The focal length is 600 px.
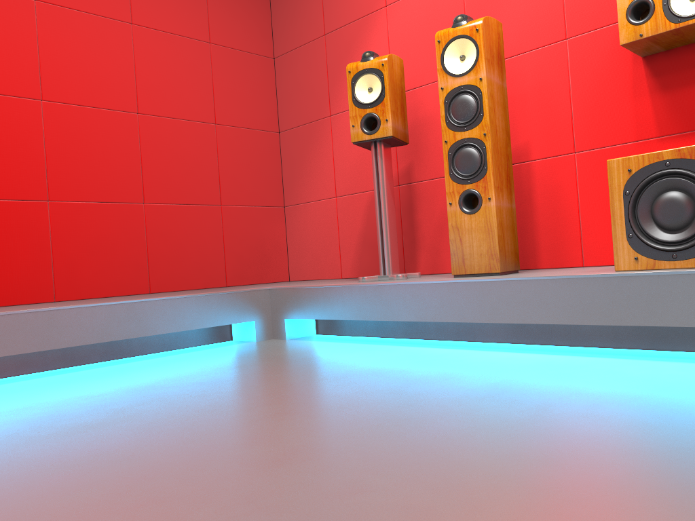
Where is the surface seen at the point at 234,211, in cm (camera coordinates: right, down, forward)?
(-70, -30, 375)

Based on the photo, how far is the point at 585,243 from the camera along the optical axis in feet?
8.57

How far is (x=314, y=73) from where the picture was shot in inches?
148

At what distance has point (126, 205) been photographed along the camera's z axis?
10.7ft

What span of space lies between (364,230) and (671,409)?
2440 millimetres

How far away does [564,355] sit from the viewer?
74.3 inches

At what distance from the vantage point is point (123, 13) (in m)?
3.30

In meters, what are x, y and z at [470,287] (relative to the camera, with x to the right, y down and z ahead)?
(0.43, 0.09, 2.10)

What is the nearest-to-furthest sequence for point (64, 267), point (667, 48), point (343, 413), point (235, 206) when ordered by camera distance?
point (343, 413)
point (667, 48)
point (64, 267)
point (235, 206)

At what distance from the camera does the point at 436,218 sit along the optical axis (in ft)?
10.4

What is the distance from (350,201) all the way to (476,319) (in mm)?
1661

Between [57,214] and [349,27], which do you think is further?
[349,27]

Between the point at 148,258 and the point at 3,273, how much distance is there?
732 mm

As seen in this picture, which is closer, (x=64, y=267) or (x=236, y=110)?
(x=64, y=267)

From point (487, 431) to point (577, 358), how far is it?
0.82m

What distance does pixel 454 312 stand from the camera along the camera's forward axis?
2.16m

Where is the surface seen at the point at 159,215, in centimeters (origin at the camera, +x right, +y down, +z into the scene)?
(-106, -25, 339)

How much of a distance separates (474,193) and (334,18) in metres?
1.84

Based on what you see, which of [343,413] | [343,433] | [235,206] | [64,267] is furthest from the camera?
[235,206]

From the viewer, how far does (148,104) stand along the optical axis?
3.38 metres

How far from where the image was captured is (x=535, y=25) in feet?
8.95

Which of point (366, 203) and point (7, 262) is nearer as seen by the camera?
point (7, 262)

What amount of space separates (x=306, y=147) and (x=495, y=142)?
1.74 m
